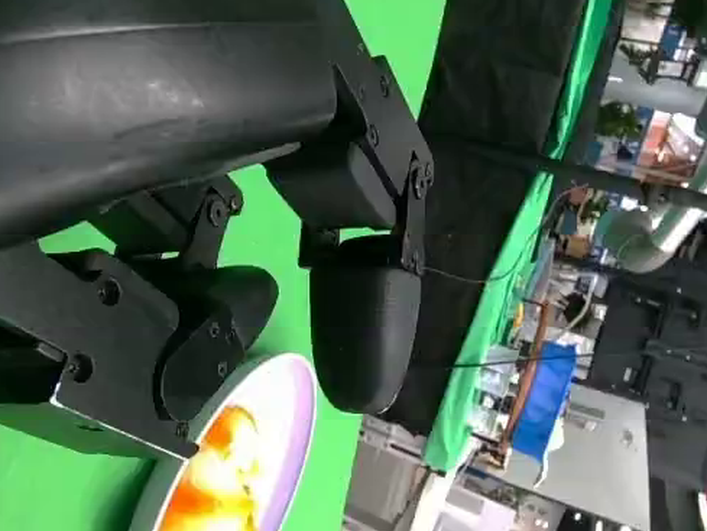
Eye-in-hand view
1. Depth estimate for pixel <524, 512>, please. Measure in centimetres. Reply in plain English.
Pixel <524, 512> appears at a camera distance of 600.9cm.
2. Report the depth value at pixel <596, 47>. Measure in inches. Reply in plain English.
Pixel <596, 47> has a depth from the camera of 40.3in.
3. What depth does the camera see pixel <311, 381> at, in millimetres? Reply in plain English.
Pixel <311, 381> appears at a camera distance of 401mm.
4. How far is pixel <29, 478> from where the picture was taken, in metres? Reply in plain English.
Pixel <29, 478> lies at roughly 0.214m from the camera.
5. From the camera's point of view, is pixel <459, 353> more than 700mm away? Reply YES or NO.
YES
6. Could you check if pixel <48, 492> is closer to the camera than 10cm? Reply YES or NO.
NO
